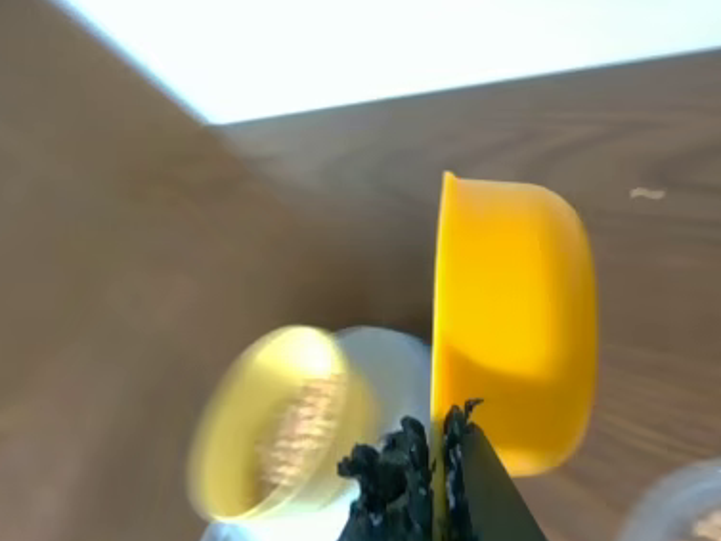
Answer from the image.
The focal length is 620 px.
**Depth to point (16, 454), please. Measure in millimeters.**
891 millimeters

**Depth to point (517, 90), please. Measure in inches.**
21.1 inches

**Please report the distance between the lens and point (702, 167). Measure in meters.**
0.353 meters

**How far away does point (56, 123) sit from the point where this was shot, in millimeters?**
1010 millimeters

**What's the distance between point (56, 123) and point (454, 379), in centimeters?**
105.4 centimeters

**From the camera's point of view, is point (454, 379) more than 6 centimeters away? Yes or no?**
yes

